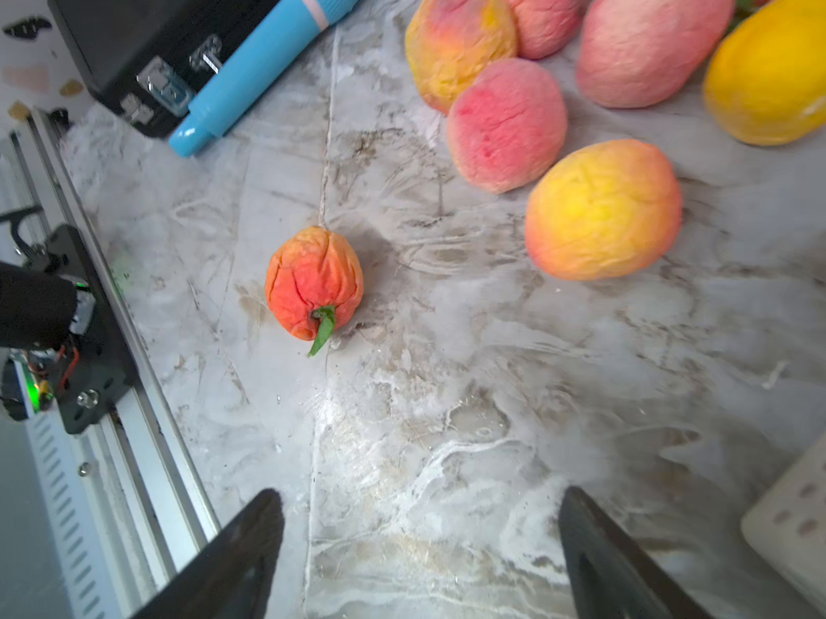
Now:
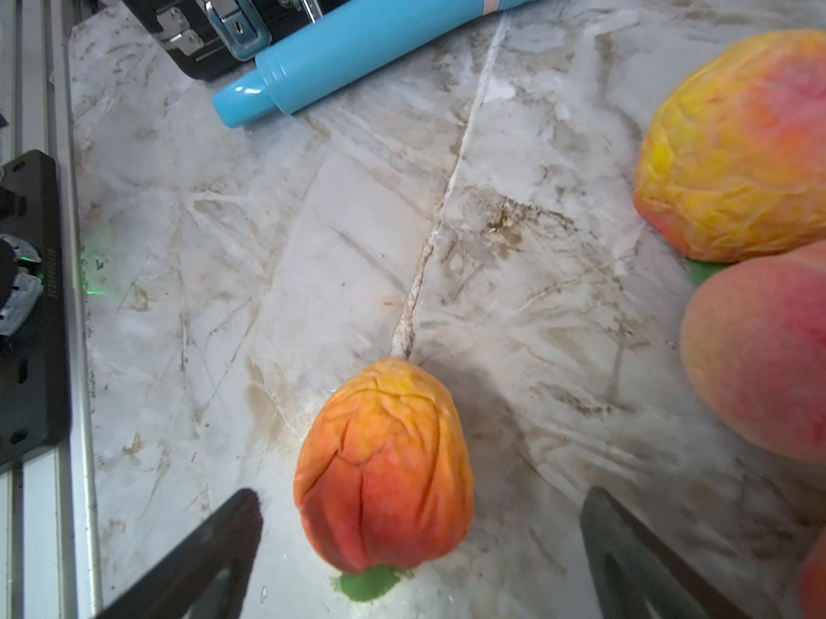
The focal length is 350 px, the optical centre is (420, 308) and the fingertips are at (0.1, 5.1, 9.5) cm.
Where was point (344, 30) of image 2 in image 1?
[238, 69]
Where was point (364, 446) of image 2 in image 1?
[290, 257]
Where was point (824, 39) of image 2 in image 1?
out of view
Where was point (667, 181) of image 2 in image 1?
[420, 79]
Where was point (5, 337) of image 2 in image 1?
[81, 335]
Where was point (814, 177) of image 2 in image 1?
[462, 47]
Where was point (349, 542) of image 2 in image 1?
[295, 299]
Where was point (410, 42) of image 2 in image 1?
[283, 63]
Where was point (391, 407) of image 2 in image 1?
[301, 237]
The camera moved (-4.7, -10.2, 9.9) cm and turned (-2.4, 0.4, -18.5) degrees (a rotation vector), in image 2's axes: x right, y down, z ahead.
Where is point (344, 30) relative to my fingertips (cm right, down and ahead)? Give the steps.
In image 1: (238, 69)
Lens distortion: small, but non-square pixels can throw off triangulation
Depth by eye ≈ 19.5 cm
Right of the camera ≈ -4.2 cm
Down from the camera ≈ -14.4 cm
Offset = (right, down, depth) - fingertips = (-4.2, -14.4, 19.5) - (0.1, 5.1, 9.5) = (-4.3, -19.5, 10.0) cm
If I closed now, would that point be between the fingertips? no
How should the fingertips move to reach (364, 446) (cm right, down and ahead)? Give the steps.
In image 1: (290, 257)
Lens distortion: small
Without the rotation = (290, 257) rotated by (2.4, -0.4, 18.5) degrees = (312, 202)
Disparity in y = 202 - 446 = -244 px
Pixels from centre = 202 - 308 = -106 px
Depth = (focal length * move down - pixels from centre * move ahead) / disparity = (350 * (-10.2) - (-106) * 9.9) / (-244) = (-3570 - (-1049.4)) / (-244) = -2520.6 / (-244) = 10.3 cm
Right of the camera ≈ -1.7 cm
Down from the camera ≈ 3.8 cm
Offset = (right, down, depth) - fingertips = (-1.7, 3.8, 10.3) - (0.1, 5.1, 9.5) = (-1.8, -1.3, 0.8) cm
If I closed now, would that point be between the fingertips? maybe
